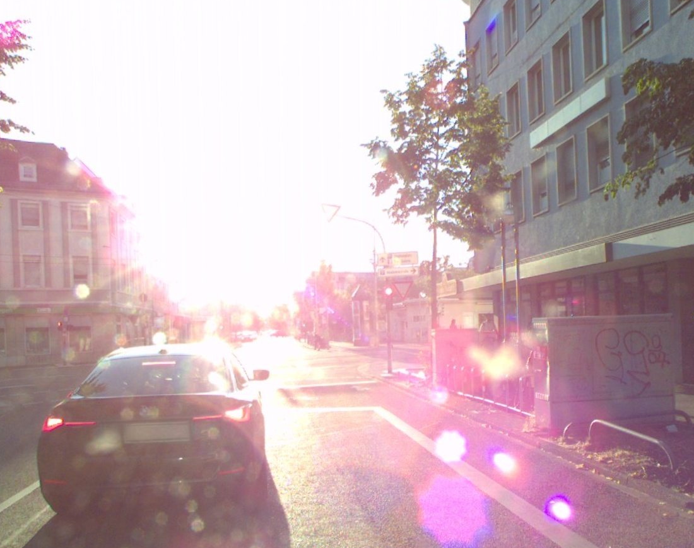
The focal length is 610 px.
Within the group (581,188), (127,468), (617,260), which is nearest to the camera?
(127,468)

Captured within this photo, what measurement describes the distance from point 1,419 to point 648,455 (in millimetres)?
12539

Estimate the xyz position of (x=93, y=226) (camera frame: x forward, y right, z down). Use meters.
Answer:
(41.48, -17.00, -3.00)

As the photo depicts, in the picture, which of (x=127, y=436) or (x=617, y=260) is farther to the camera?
(x=617, y=260)

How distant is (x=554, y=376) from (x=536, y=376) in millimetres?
412

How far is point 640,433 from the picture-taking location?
7.92m

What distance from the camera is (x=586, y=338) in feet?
29.0

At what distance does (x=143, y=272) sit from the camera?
53.3 meters

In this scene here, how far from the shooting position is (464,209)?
55.9ft

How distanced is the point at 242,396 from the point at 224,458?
0.72 meters

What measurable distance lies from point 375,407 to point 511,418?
3162 millimetres

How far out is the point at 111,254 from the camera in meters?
42.8

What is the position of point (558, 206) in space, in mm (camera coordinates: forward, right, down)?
(18828, 6431, -1967)

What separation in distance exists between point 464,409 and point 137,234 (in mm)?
45211

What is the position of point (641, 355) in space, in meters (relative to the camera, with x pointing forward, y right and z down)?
(8.96, 4.35, 1.22)

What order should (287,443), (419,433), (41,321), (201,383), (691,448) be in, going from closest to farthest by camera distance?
(201,383)
(691,448)
(287,443)
(419,433)
(41,321)

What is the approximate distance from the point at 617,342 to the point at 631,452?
257 centimetres

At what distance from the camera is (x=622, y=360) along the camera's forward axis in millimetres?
8914

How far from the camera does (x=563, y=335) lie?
8.78 m

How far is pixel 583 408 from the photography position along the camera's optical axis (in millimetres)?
8754

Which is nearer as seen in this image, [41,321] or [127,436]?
[127,436]

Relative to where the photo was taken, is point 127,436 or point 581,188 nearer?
point 127,436

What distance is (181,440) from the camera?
4621 mm
